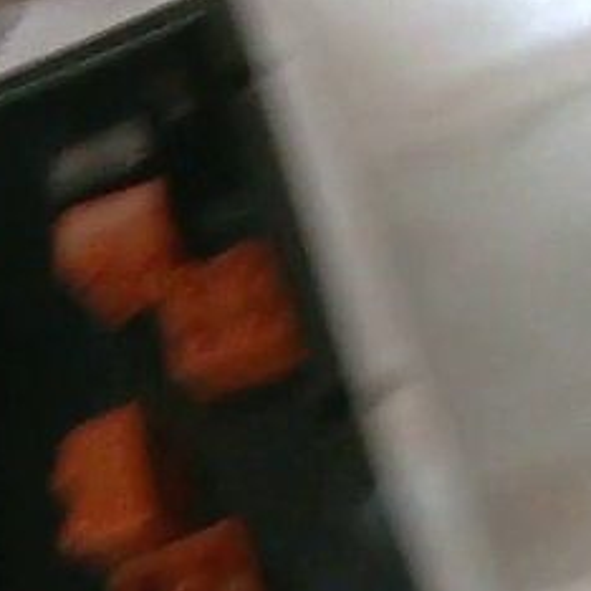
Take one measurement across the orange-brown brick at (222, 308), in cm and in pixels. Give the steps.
Physical size ≈ 3.6 cm
Edges: (210, 262), (243, 386)
Size in the image = √((243 − 210)² + (386 − 262)²) = 128 px
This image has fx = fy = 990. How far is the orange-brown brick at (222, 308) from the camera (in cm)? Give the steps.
Distance = focal length × physical size ÷ size in the image = 990 × 3.6 ÷ 128 = 27.8 cm
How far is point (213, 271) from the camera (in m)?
0.274
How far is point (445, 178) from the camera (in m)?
0.286
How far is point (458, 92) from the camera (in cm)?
28.1
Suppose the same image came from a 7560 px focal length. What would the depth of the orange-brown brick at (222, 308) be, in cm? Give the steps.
Distance = focal length × physical size ÷ size in the image = 7560 × 3.6 ÷ 128 = 212.6 cm
